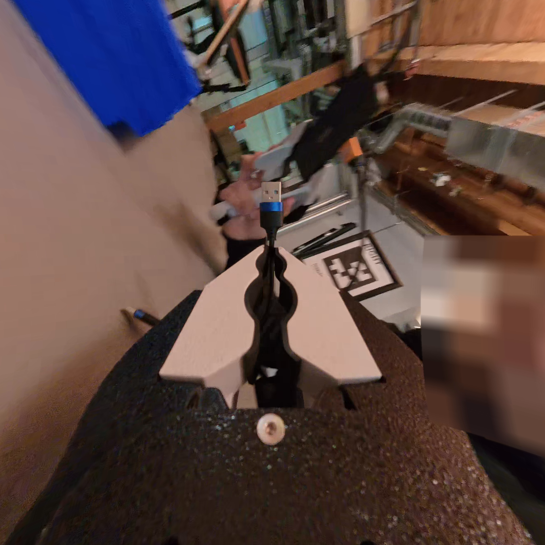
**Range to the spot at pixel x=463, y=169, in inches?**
It's about 100.0 in away.

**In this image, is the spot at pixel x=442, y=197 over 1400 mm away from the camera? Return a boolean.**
true

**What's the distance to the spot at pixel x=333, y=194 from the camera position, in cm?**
446.1 cm, roughly.

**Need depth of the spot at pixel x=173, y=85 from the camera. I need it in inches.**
It's 8.6 in away.

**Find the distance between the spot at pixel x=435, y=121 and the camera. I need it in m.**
2.148 m or so.

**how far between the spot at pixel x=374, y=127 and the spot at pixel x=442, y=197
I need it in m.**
1.491 m

